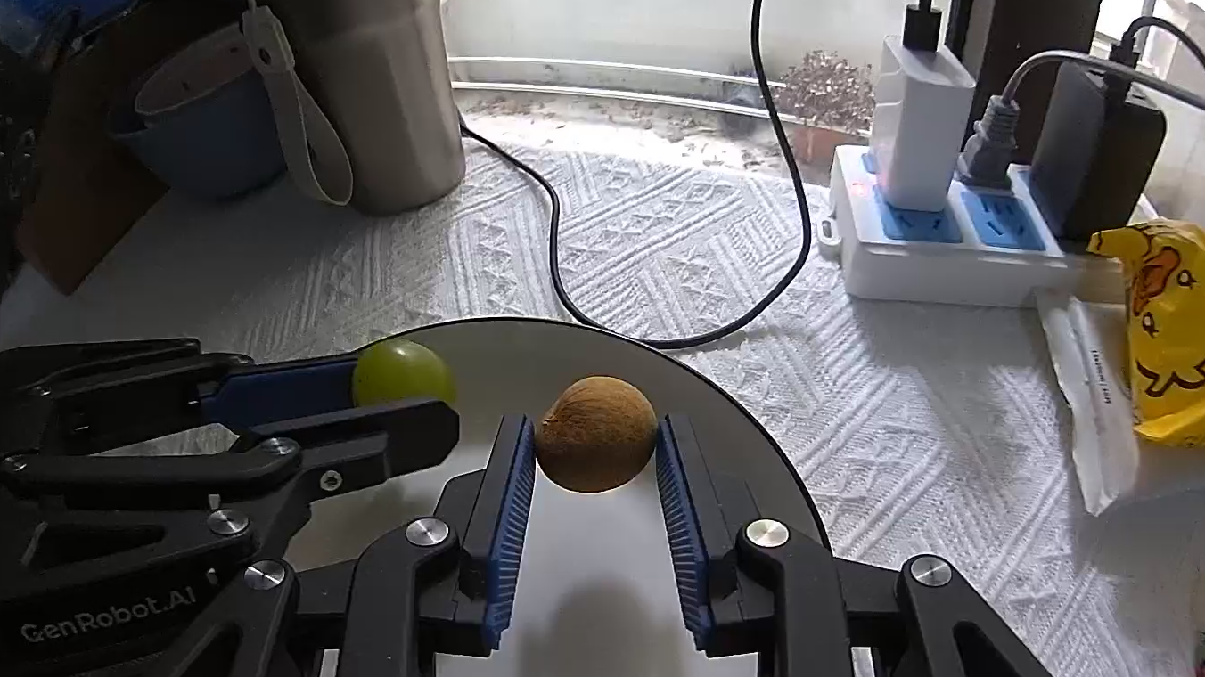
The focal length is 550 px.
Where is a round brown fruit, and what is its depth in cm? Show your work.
Position in the image: (595, 444)
Opposite edges: (557, 485), (638, 389)
Apparent size = sqrt((638 - 557)^2 + (485 - 389)^2) = 126 px
Real size: about 2.8 cm
Distance = focal length * real size / apparent size = 550 * 2.8 / 126 = 12.2 cm
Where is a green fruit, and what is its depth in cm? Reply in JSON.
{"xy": [403, 371], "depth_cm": 14.2}
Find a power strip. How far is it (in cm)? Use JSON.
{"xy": [939, 246], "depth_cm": 17.3}
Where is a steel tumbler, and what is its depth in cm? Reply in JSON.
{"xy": [364, 42], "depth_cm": 19.6}
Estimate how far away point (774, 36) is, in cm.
140.6
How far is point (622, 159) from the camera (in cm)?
27.4
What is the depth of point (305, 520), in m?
0.088
